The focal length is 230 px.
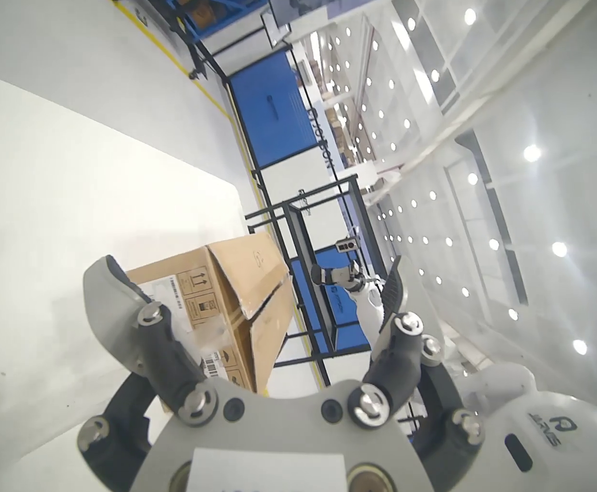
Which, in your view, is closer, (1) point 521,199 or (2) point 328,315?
(2) point 328,315

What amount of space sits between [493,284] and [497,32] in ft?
13.098

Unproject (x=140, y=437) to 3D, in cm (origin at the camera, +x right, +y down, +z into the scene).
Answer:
(-5.2, 6.4, 6.8)

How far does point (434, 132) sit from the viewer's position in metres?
4.254

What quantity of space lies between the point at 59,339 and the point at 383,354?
35.0 cm

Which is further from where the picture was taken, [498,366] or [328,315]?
[328,315]

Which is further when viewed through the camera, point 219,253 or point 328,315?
point 328,315

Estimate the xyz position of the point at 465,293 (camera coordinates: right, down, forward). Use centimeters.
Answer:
(363.8, 102.3, 507.1)

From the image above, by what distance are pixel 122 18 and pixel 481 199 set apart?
5382mm

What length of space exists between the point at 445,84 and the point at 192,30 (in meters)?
4.050

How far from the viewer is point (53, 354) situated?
0.723 feet

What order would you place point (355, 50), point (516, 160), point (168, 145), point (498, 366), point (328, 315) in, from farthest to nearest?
point (355, 50)
point (516, 160)
point (168, 145)
point (328, 315)
point (498, 366)

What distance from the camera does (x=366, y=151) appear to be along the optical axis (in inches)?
216.27

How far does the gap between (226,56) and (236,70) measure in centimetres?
32.4

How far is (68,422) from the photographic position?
21.0cm

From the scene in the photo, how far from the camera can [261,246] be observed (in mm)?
497

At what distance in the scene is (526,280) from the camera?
3739 mm

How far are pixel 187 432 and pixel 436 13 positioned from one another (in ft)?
17.282

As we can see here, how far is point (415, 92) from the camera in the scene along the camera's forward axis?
421.0 centimetres

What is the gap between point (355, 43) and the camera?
4209 mm

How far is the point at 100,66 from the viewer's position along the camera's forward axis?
119.3 centimetres

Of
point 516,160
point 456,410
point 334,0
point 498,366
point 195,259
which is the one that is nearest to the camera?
point 456,410

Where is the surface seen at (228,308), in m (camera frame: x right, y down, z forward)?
(-0.098, 0.088, 0.316)
